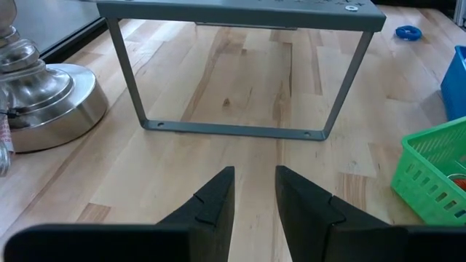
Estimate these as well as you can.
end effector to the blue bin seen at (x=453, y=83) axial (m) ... 0.210
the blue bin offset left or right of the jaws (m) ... right: 0.271
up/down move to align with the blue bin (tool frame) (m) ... up: 0.013
